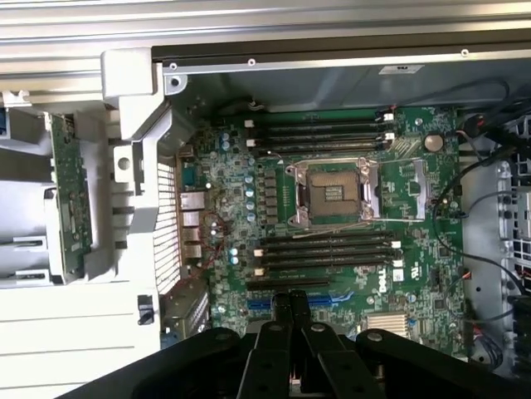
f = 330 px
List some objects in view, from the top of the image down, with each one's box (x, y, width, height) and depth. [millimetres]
1. black cable: [395, 77, 115, 30], 265 mm
2. green circuit board: [182, 107, 283, 250], 358 mm
3. green motherboard: [180, 107, 285, 250], 357 mm
4. green circuit board: [46, 114, 46, 164], 320 mm
5. black memory slot: [255, 118, 127, 12], 355 mm
6. black memory slot: [251, 126, 131, 14], 354 mm
7. black memory slot: [257, 136, 124, 14], 356 mm
8. black memory slot: [257, 145, 125, 12], 356 mm
9. black memory slot: [261, 229, 132, 16], 357 mm
10. black memory slot: [261, 237, 128, 17], 357 mm
11. black memory slot: [260, 247, 133, 20], 356 mm
12. black memory slot: [263, 256, 128, 14], 357 mm
13. black memory slot: [246, 278, 84, 13], 357 mm
14. blue expansion slot: [247, 295, 86, 15], 356 mm

